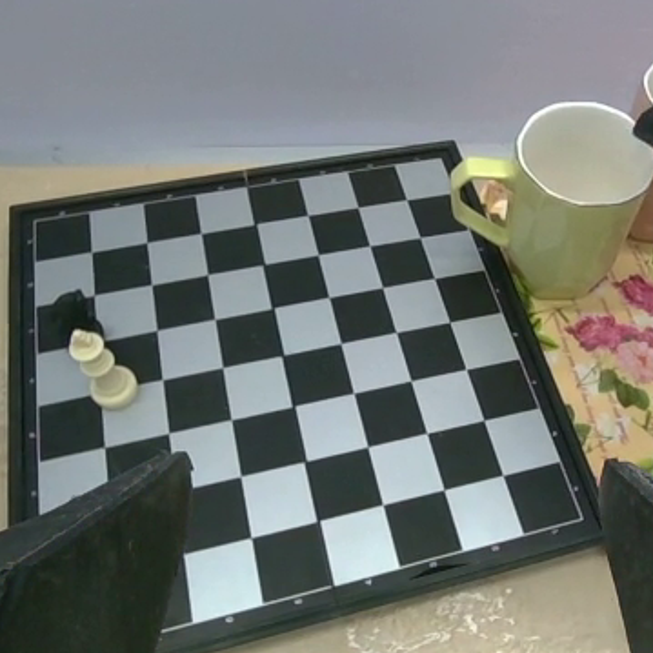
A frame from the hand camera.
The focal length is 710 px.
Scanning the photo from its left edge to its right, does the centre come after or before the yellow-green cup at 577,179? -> before
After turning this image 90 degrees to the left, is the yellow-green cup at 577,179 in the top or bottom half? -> top
